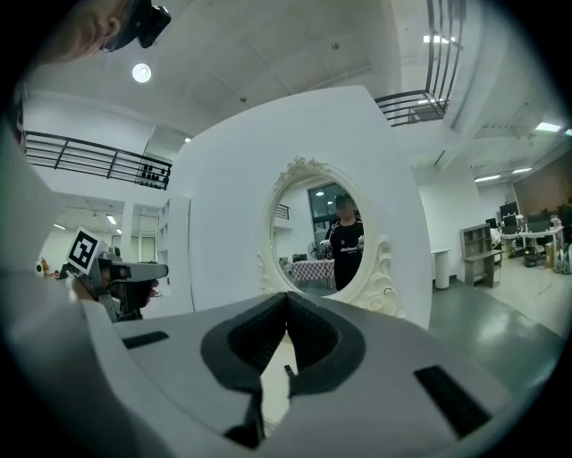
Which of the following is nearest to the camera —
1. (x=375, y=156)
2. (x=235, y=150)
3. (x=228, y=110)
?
(x=375, y=156)

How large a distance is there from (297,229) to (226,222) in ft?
1.939

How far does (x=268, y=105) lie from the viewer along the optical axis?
0.867 metres

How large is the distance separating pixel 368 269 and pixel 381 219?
0.617ft

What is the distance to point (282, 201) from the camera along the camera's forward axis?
0.714 meters

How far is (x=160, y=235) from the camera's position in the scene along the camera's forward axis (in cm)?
158.8

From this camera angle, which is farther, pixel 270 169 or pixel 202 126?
pixel 202 126

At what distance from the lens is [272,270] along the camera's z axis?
26.21 inches

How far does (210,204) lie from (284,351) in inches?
48.79

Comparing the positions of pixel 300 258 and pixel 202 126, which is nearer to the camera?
pixel 300 258

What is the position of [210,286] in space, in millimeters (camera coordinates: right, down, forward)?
(-683, 538, 1080)

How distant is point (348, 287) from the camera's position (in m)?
0.467

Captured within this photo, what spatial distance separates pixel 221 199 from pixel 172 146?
16.609 feet

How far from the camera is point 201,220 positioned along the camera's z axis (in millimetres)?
1256

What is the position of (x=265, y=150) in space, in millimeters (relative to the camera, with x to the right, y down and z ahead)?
(-127, -497, 799)

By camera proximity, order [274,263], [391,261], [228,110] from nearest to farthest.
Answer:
[391,261] < [274,263] < [228,110]

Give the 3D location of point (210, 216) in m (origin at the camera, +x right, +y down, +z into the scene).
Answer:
(-0.686, -0.106, 1.140)

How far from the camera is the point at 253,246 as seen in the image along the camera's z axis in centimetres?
79.9

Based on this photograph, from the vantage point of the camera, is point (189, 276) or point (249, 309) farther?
point (189, 276)

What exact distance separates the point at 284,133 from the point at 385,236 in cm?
77.0

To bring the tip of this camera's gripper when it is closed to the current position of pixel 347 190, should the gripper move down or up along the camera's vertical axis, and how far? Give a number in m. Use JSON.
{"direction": "up", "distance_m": 0.205}

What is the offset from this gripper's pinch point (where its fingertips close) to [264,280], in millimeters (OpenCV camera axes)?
(-103, 229, 582)

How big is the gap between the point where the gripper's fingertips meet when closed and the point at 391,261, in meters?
0.489

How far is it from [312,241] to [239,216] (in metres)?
0.526

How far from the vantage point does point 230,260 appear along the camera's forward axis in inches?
36.40

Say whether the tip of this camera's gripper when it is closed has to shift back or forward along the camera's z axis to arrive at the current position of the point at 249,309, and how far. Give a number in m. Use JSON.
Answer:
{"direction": "back", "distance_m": 0.033}

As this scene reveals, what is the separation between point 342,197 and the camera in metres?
0.548
